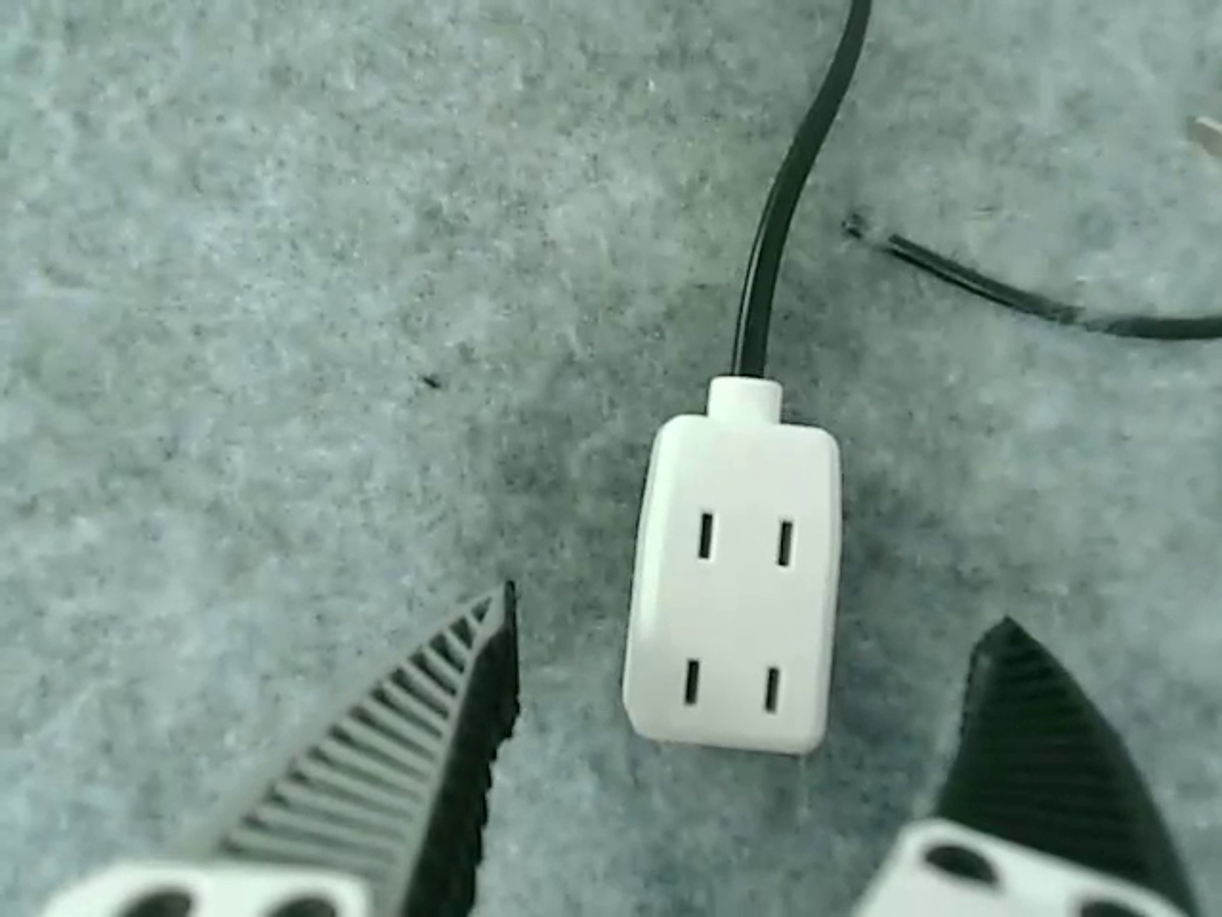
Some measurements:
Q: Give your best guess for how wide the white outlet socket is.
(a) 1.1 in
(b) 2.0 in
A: a
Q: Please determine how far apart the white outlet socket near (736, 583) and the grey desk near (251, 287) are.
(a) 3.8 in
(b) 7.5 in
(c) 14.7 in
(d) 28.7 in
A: a
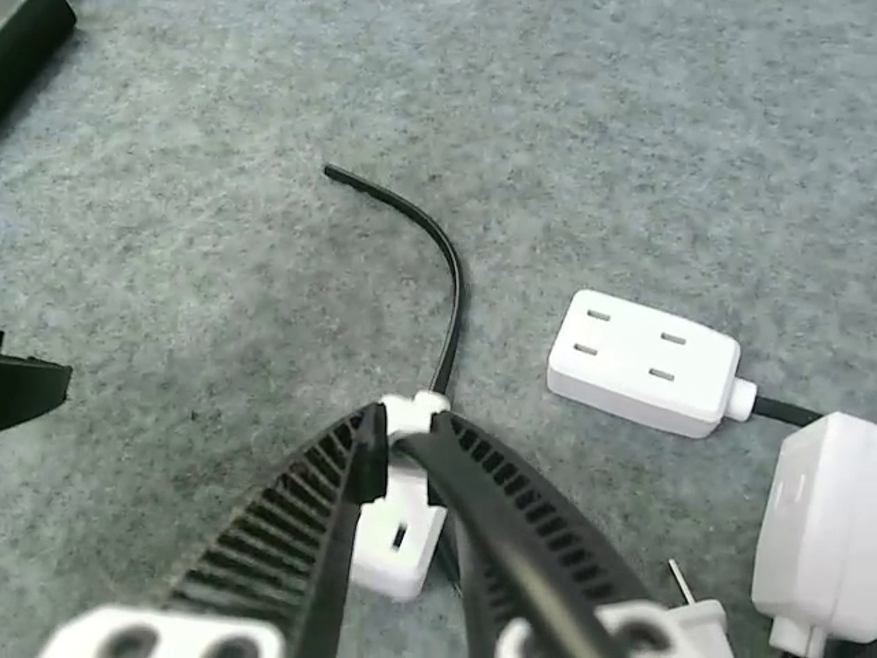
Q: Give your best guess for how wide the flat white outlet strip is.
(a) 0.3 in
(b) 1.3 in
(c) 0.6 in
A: b
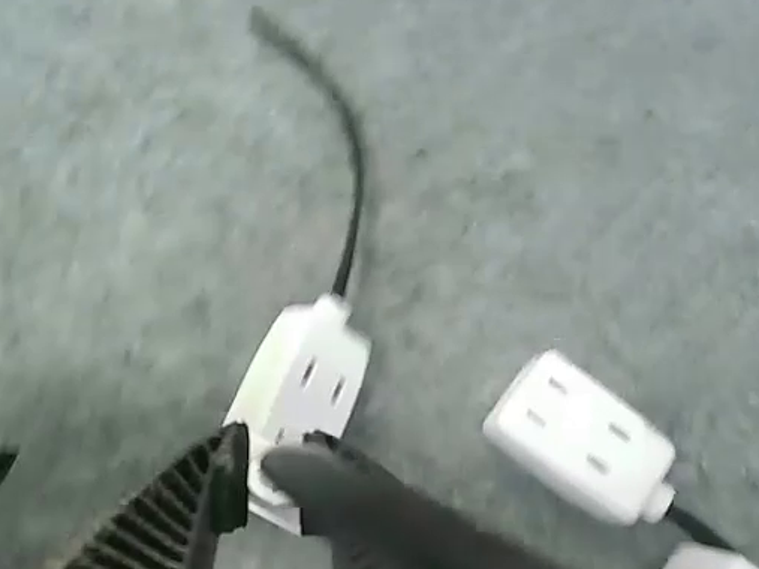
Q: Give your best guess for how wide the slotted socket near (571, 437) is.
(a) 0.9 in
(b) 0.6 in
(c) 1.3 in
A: c
